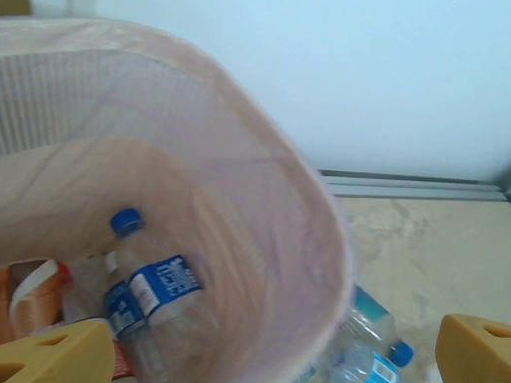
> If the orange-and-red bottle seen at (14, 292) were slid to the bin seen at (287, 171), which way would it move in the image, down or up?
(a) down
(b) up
(b) up
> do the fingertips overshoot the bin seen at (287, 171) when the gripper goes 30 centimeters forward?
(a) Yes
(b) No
(a) Yes
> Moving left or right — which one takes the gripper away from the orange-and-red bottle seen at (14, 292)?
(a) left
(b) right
(b) right
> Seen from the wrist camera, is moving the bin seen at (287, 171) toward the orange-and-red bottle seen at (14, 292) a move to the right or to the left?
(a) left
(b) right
(a) left
